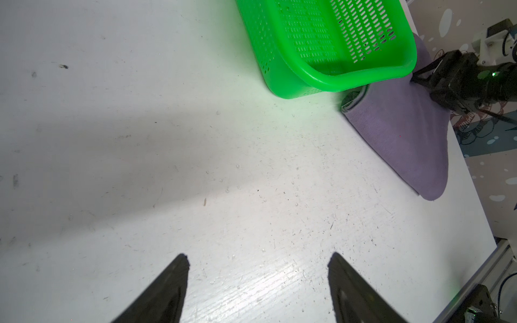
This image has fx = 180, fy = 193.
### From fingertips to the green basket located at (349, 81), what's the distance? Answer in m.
about 0.197 m

